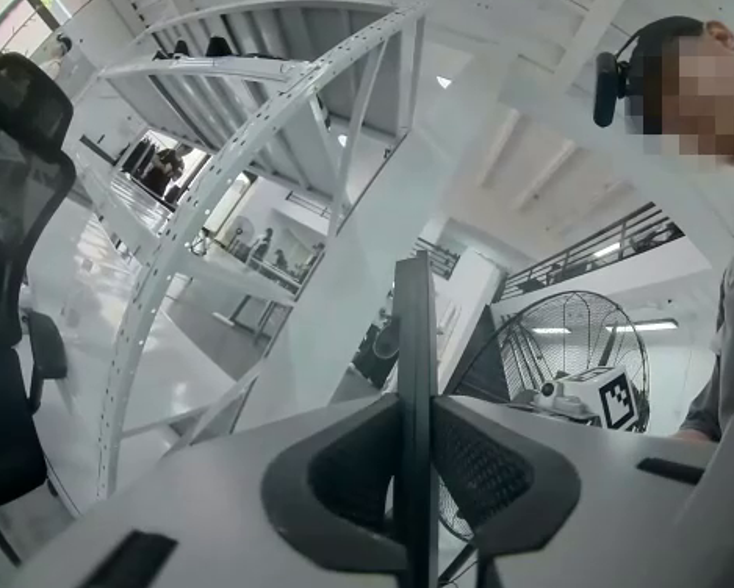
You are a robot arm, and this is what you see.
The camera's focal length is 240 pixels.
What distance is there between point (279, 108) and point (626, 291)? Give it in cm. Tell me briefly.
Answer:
As the crow flies, point (279, 108) to point (626, 291) is 307.9cm.
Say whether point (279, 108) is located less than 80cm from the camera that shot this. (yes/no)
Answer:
Yes
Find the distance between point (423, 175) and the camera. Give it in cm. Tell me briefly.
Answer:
From the viewpoint of this photo, point (423, 175) is 77.3cm away.
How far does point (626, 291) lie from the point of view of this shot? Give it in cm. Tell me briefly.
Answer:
Seen from the camera, point (626, 291) lies at a depth of 156.2cm.
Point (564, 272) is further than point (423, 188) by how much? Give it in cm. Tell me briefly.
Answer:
Depth-wise, point (564, 272) exceeds point (423, 188) by 227.7cm.
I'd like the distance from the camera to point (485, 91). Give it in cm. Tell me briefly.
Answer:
The range from the camera to point (485, 91) is 83.2cm.
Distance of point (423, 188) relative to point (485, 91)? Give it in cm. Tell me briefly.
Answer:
The vector from point (485, 91) to point (423, 188) has a length of 73.2cm.
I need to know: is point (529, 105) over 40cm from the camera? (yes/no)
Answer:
Yes
